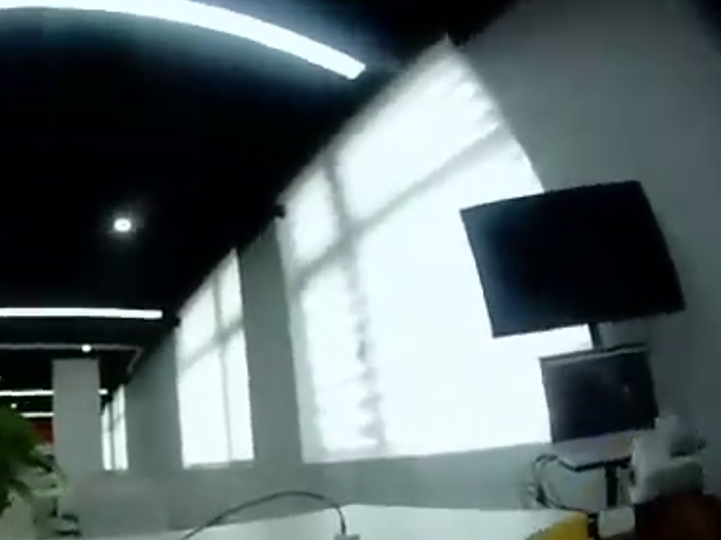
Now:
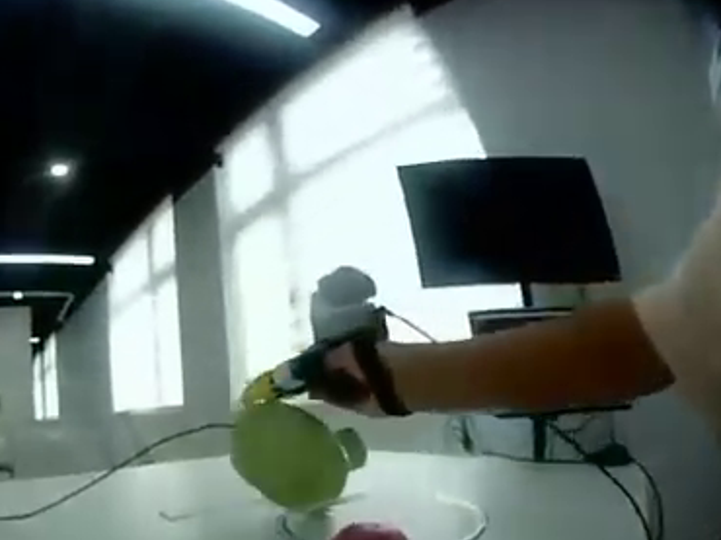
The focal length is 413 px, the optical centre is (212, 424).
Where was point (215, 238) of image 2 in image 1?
[281, 291]
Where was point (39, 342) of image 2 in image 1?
[108, 393]
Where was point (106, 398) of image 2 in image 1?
[176, 451]
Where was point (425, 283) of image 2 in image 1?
[496, 332]
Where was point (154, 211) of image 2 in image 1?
[220, 264]
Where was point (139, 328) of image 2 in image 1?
[208, 382]
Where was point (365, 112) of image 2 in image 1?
[419, 152]
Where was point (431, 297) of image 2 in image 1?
[502, 345]
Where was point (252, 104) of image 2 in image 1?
[309, 151]
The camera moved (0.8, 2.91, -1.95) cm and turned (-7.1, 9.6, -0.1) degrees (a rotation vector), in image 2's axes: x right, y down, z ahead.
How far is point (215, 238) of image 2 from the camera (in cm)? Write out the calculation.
Match in image 1: (281, 291)
Lens distortion: too large to triangulate
Depth by eye ~ 255.3 cm
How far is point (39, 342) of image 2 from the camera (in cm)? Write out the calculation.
Match in image 1: (108, 393)
Lens distortion: too large to triangulate
Depth by eye ~ 575.9 cm
